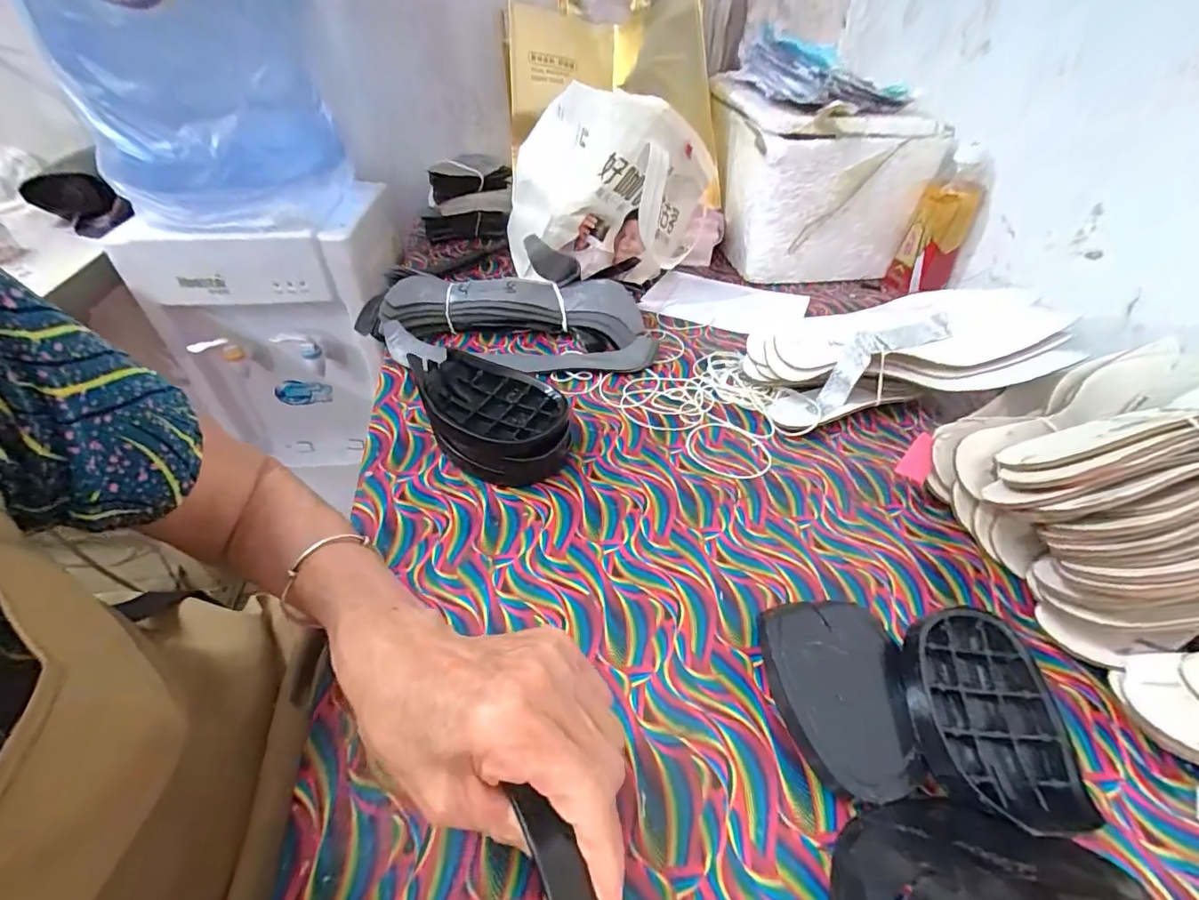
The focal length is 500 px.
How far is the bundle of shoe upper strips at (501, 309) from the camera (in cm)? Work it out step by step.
Edge pixels: (356, 329), (655, 339)
Actual span ≈ 34.5 cm
Span in pixels = sqrt((655 - 356)^2 + (339 - 329)^2) = 299 px
Depth = focal length * actual span / span in pixels = 500 * 34.5 / 299 = 57.7 cm
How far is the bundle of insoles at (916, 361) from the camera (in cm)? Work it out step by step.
Edge pixels: (758, 383), (1067, 313)
Actual span ≈ 32.0 cm
Span in pixels = sqrt((1067 - 758)^2 + (383 - 313)^2) = 317 px
Depth = focal length * actual span / span in pixels = 500 * 32.0 / 317 = 50.5 cm
